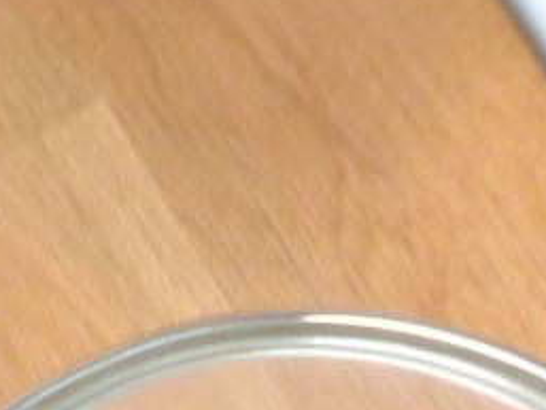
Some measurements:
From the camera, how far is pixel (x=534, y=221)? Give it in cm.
About 32.9 cm.
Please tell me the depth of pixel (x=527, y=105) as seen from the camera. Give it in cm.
About 33.3 cm.
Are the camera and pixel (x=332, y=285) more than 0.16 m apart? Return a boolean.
True
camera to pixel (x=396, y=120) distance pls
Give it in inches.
About 12.8 in.
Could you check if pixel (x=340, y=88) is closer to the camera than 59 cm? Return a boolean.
True
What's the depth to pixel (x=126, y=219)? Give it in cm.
About 31.0 cm.
